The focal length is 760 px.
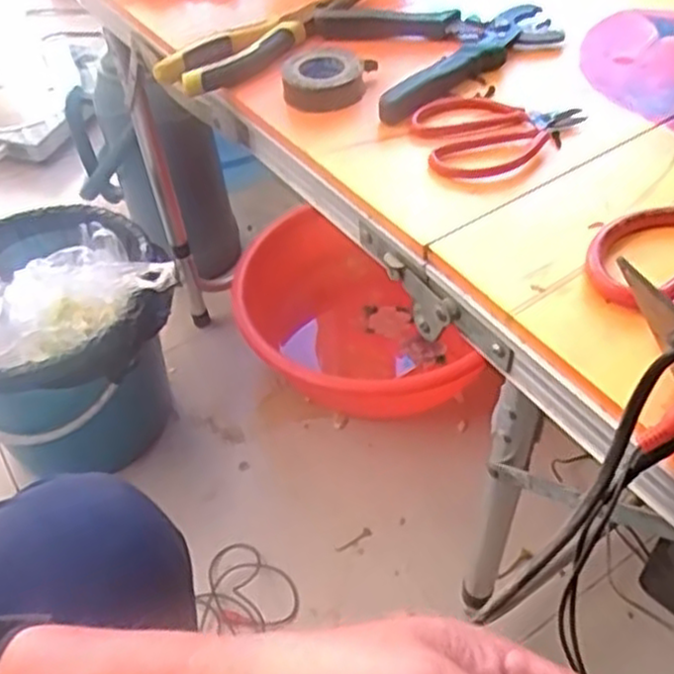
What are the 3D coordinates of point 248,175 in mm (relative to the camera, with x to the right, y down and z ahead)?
(-147, -269, 1256)

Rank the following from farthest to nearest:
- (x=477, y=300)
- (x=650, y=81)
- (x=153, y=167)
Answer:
(x=153, y=167) → (x=650, y=81) → (x=477, y=300)

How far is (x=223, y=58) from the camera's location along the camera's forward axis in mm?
526

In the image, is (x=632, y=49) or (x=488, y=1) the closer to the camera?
(x=632, y=49)

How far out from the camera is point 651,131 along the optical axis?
447 mm

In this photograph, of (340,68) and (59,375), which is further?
(59,375)

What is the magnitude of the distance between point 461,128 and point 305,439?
60.4 centimetres

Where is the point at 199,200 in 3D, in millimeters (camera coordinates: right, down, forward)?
(-196, -195, 1073)

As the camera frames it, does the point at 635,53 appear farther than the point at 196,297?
No

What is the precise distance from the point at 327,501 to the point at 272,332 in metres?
0.34

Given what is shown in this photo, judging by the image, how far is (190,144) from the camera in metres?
1.00

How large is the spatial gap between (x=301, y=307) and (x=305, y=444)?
0.26 m

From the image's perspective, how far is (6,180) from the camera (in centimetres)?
146.3

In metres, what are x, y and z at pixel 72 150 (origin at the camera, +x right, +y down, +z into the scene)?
(-0.505, -0.355, 1.433)

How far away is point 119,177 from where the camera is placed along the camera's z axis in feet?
3.64

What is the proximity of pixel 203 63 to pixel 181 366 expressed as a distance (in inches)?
25.57

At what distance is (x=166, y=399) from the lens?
101.5 cm

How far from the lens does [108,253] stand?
3.006 ft

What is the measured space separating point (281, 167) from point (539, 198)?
183 mm

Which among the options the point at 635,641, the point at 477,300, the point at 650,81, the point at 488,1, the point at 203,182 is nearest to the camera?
the point at 477,300

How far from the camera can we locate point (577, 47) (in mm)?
521

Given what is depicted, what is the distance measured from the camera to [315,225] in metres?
1.07

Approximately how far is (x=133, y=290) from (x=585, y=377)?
1.939ft
